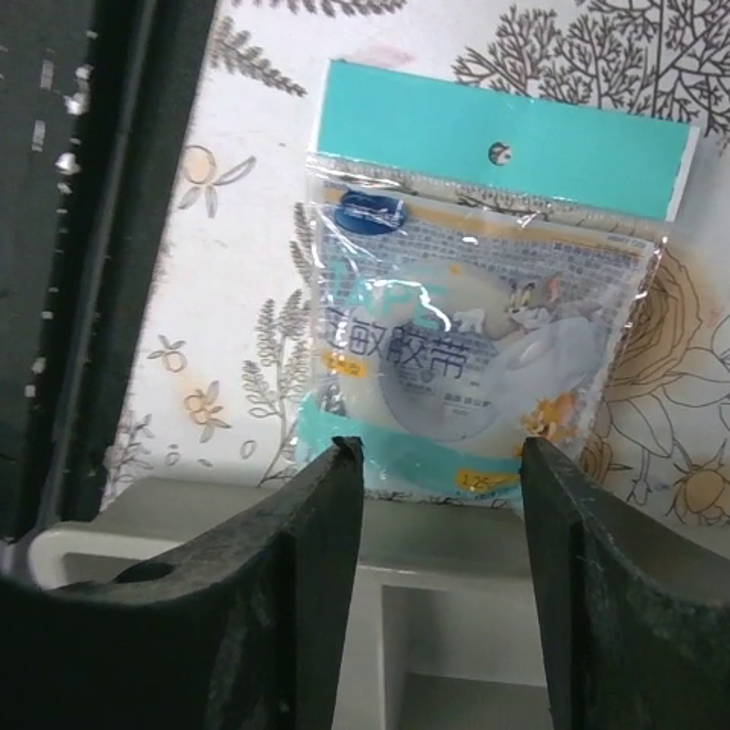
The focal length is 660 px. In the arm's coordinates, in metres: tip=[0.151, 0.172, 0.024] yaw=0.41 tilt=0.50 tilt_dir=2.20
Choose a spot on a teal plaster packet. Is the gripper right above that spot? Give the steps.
Teal plaster packet: at (485, 342)
Spot straight below the gripper: (443, 441)
Gap right in the picture ≈ 0.009 m
Gap up in the picture ≈ 0.022 m
Picture right, in the arm's axes = (cos(yaw), sin(yaw)) = (cos(0.41), sin(0.41)) = (0.917, 0.399)
Picture up, in the arm's axes = (-sin(yaw), cos(yaw)) = (-0.399, 0.917)
Move = gap right * picture right + gap up * picture up = 0.009 * (0.917, 0.399) + 0.022 * (-0.399, 0.917) = (-0.001, 0.024) m
New position = tip + move = (0.151, 0.172) + (-0.001, 0.024) = (0.150, 0.196) m
Length of the move = sqrt((-0.001)^2 + 0.024^2) = 0.024 m
Lined up (within 0.02 m)? 0.024 >= 0.02, so no
